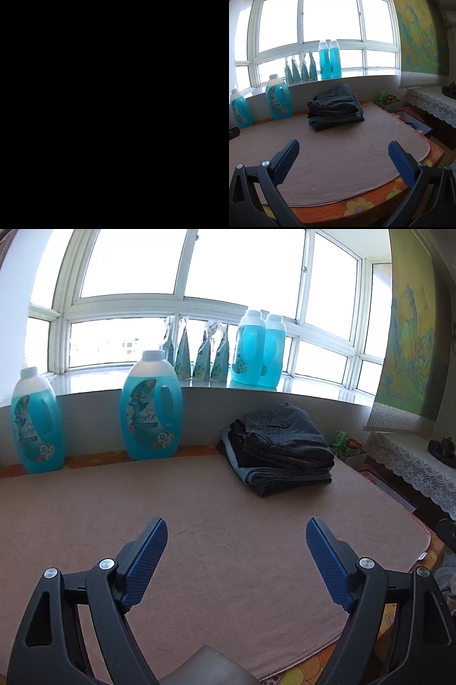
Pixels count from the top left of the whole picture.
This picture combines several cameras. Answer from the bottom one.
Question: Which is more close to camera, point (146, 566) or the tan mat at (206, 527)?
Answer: point (146, 566)

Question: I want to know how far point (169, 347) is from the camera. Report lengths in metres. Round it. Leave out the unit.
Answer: 0.62

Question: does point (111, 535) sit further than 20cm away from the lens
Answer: Yep

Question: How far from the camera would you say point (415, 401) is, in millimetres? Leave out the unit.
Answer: 1008

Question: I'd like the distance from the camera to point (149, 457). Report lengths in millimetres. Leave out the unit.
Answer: 549

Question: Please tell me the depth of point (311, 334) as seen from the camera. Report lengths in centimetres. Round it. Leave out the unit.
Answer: 138

